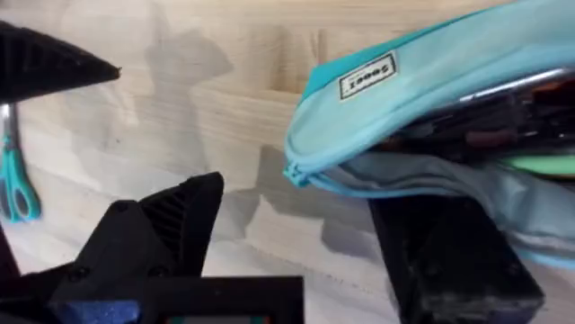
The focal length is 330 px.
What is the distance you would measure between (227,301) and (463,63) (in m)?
0.160

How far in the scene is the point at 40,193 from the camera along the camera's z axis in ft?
1.389

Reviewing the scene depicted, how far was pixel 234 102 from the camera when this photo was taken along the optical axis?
0.270 metres

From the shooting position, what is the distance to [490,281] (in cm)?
10.0

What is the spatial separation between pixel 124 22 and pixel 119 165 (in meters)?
0.143

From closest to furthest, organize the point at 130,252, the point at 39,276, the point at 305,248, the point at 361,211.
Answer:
the point at 130,252 → the point at 39,276 → the point at 361,211 → the point at 305,248

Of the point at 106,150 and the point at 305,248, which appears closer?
the point at 305,248

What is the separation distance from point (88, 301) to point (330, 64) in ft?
0.603

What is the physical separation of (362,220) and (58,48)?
0.689 feet

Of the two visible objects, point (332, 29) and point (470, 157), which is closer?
point (470, 157)

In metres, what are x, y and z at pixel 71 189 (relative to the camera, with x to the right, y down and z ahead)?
(-0.263, 0.038, 0.392)

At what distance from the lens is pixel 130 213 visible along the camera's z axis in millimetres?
139

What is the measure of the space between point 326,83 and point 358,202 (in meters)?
0.089

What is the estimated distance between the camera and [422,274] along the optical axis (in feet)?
0.343

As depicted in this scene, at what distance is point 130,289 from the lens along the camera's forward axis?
0.333 ft

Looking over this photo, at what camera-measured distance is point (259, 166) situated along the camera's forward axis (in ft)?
0.889

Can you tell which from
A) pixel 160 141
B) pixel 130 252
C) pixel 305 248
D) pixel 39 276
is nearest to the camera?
pixel 130 252

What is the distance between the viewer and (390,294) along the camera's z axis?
0.243 metres

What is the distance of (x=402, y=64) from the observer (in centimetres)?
19.2

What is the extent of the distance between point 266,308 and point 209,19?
0.781 feet

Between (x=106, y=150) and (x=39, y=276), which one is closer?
(x=39, y=276)

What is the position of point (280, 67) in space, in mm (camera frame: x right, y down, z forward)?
(-8, -67, 246)

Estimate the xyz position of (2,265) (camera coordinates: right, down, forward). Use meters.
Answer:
(-0.169, 0.064, 0.192)
